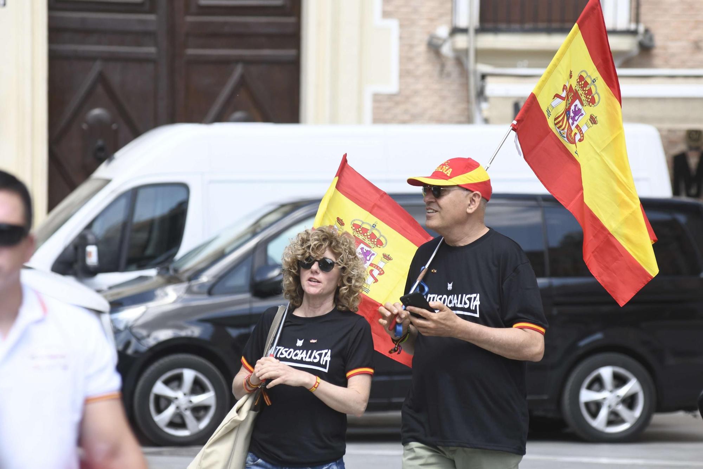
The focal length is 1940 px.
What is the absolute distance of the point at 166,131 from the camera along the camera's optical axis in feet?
56.4

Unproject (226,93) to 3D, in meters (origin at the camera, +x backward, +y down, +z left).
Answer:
(-27.21, -1.98, 1.75)

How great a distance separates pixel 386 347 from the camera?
313 inches

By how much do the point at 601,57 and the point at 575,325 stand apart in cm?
609

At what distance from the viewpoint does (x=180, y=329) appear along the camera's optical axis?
13948 mm

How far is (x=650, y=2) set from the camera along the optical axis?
27.0m

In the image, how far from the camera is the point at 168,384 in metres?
14.1

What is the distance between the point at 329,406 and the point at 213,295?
7.66 metres

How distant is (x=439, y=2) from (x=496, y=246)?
19.9 meters

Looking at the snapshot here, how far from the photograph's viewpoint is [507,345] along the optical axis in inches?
259

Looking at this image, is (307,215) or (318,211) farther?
(307,215)

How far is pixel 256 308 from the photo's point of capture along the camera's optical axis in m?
14.0

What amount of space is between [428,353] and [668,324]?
8.14 m

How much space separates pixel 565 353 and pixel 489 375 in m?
7.85

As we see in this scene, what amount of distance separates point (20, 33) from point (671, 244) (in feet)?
41.1

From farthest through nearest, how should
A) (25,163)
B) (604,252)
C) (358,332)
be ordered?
(25,163), (604,252), (358,332)

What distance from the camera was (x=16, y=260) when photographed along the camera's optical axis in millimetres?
3917

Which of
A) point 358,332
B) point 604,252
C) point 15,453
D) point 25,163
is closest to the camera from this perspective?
point 15,453

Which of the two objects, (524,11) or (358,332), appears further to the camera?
(524,11)

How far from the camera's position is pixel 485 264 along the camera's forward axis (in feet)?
22.6

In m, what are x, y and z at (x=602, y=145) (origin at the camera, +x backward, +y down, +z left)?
(-8.52, -0.39, -1.10)

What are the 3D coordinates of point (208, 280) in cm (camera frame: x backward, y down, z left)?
(-1418, 33, 105)
